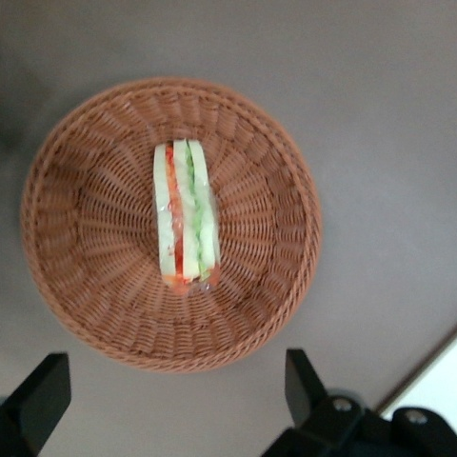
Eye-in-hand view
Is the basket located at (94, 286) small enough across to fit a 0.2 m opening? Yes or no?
no
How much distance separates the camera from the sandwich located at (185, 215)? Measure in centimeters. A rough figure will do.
31 cm
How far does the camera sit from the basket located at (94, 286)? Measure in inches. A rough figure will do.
16 in
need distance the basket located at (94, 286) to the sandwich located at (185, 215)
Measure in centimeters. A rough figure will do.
16 cm
